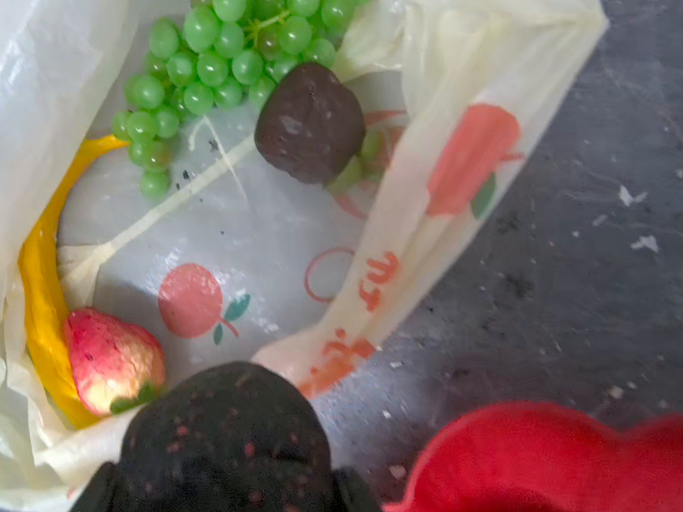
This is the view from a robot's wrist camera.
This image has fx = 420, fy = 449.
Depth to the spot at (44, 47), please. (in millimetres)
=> 151
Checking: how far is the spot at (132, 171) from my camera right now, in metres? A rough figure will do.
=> 0.26
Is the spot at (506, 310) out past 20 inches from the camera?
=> no
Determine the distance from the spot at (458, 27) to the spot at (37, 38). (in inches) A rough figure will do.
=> 7
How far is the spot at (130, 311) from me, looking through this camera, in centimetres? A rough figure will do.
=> 25
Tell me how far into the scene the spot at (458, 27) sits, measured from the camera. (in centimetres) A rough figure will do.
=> 18
